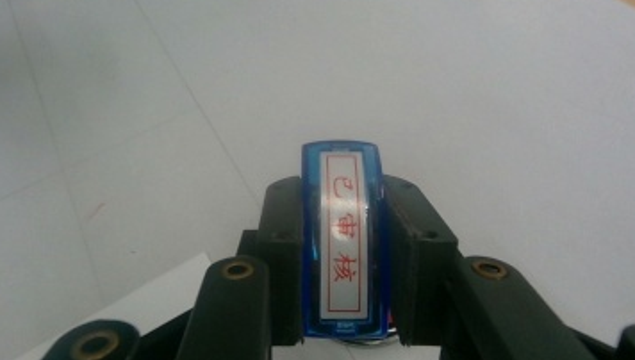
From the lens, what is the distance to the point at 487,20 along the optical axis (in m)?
0.284

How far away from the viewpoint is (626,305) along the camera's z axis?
177 millimetres

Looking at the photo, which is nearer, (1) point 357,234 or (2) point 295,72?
(1) point 357,234

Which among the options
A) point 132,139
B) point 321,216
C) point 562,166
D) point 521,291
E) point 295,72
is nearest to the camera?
point 521,291

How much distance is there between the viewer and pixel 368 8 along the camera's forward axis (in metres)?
0.296

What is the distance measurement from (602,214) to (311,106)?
0.557 feet

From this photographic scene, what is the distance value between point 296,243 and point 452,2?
28.5cm

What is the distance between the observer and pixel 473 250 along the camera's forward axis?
0.636 ft

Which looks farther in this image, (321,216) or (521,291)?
(321,216)

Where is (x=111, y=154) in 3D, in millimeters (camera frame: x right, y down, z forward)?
(-128, -16, 235)

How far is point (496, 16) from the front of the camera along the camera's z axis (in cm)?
28.6

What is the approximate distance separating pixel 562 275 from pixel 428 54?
0.527 feet

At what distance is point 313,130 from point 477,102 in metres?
0.104

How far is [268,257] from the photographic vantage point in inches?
2.96

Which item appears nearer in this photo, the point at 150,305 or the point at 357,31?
the point at 150,305

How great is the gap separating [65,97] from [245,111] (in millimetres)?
130

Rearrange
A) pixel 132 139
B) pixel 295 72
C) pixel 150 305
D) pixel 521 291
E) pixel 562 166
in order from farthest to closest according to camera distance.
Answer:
1. pixel 295 72
2. pixel 132 139
3. pixel 562 166
4. pixel 150 305
5. pixel 521 291

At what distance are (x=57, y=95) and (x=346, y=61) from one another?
0.665 feet

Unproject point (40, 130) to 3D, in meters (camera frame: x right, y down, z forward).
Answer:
(-0.183, -0.032, 0.247)

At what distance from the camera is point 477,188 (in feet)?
0.697

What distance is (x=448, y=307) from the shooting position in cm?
7.5

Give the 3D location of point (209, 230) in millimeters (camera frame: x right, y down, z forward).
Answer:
(-58, 27, 205)

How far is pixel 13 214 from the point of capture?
0.707 ft
